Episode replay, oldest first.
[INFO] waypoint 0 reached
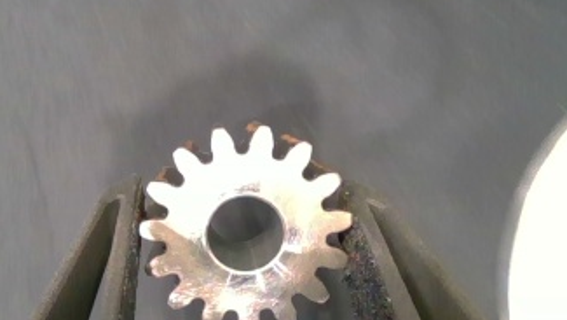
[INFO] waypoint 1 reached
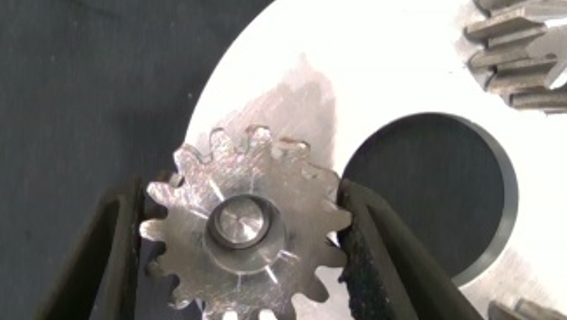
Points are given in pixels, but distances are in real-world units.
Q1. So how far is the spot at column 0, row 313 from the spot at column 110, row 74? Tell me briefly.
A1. approx 77 mm

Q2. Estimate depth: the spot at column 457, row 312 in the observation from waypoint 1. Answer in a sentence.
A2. The depth is 92 mm.

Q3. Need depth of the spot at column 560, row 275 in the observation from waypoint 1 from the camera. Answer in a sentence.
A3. Its depth is about 173 mm.

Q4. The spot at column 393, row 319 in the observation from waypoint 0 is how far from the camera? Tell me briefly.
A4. 89 mm from the camera.

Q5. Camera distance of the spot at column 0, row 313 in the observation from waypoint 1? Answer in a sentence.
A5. The spot at column 0, row 313 in the observation from waypoint 1 sits about 153 mm away.

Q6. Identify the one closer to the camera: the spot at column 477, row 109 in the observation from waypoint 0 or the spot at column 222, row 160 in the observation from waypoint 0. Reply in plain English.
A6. The spot at column 222, row 160 in the observation from waypoint 0, by the look of it.

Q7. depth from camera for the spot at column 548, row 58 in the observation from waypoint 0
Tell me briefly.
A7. Estimated at 182 mm.

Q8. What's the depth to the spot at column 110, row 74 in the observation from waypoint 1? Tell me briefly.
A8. Around 155 mm.

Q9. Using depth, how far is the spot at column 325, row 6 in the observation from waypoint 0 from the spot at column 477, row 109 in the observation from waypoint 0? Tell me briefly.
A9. Looks like 54 mm.

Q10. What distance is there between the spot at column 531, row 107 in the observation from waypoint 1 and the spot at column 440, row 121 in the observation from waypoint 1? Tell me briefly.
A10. Around 22 mm, point to point.

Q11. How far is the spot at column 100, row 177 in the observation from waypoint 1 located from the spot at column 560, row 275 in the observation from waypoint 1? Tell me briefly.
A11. Estimated: 134 mm.

